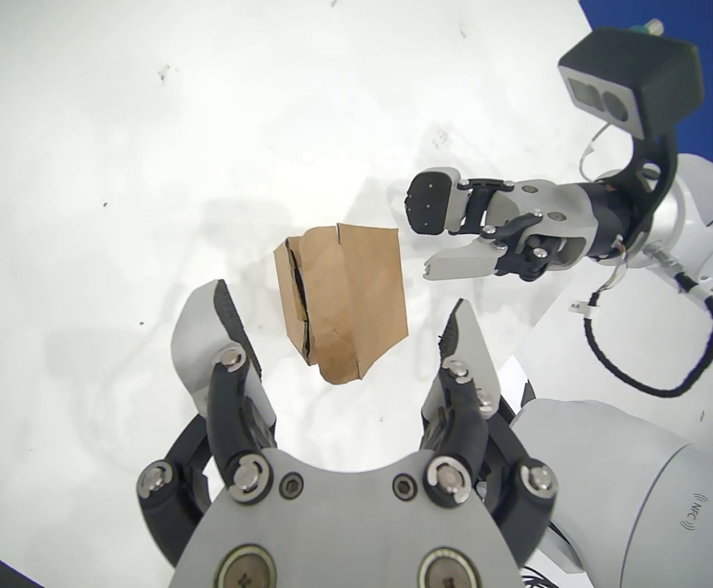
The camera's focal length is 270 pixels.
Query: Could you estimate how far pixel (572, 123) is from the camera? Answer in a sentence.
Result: Pixel (572, 123) appears at a camera distance of 14.5 inches.
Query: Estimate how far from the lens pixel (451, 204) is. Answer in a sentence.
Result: From the lens, pixel (451, 204) is about 8.7 inches away.
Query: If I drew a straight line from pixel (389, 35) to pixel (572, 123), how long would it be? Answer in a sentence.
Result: distance from pixel (389, 35) to pixel (572, 123) is roughly 12.2 inches
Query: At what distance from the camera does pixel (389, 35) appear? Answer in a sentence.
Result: The depth at pixel (389, 35) is 10.2 inches.
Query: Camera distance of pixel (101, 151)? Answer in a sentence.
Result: The depth at pixel (101, 151) is 7.4 inches.
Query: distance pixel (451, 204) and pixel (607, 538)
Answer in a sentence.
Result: The distance from pixel (451, 204) to pixel (607, 538) is 15.7 inches.
